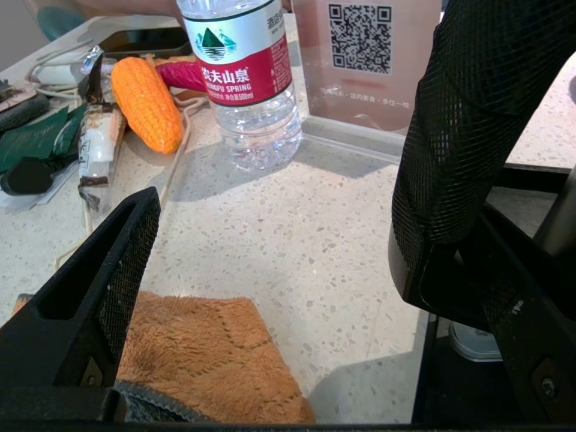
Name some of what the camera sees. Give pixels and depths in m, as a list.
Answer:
- orange cloth (200, 354): 0.173 m

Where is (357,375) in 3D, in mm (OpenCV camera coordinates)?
(33, 76, 186)

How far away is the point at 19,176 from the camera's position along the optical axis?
313mm

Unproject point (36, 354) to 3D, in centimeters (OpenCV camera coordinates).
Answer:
(-4.6, 2.6, 6.9)

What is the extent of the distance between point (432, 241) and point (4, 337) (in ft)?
0.338

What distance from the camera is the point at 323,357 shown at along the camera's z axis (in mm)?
195

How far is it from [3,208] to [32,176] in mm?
42

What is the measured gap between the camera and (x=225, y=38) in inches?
9.04

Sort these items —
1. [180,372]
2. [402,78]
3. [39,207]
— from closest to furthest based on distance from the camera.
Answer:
[180,372], [402,78], [39,207]

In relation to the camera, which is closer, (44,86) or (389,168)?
(389,168)

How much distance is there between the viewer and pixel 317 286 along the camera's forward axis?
8.88 inches

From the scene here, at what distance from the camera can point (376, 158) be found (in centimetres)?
29.3

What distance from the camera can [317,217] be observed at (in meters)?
0.263

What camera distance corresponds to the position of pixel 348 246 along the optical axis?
241 mm

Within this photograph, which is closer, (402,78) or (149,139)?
(402,78)

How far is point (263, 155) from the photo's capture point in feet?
0.962

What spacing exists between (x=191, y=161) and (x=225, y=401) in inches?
8.55

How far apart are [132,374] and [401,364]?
0.399 feet
